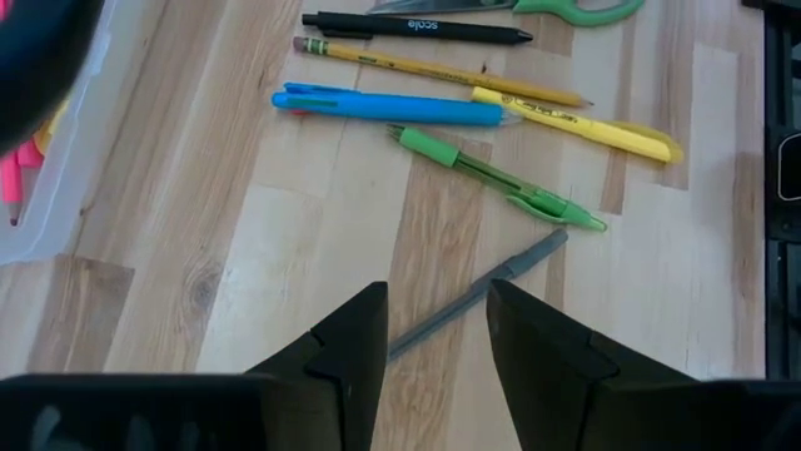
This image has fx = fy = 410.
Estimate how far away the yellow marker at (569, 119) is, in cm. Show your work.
Actual size ≈ 13.8 cm
Opposite edges: (473, 90), (681, 153)
Size in the image = √((681 − 473)² + (153 − 90)²) = 217 px
Distance = focal length × actual size ÷ size in the image = 410 × 13.8 ÷ 217 = 26.1 cm
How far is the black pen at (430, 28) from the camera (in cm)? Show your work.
Actual size ≈ 14.5 cm
Opposite edges: (301, 22), (530, 34)
Size in the image = √((530 − 301)² + (34 − 22)²) = 229 px
Distance = focal length × actual size ÷ size in the image = 410 × 14.5 ÷ 229 = 26.0 cm
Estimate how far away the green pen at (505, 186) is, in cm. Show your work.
Actual size ≈ 13.8 cm
Opposite edges: (392, 133), (601, 231)
Size in the image = √((601 − 392)² + (231 − 133)²) = 231 px
Distance = focal length × actual size ÷ size in the image = 410 × 13.8 ÷ 231 = 24.5 cm
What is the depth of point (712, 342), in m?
0.241
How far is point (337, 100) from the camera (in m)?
0.231
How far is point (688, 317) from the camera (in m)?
0.242
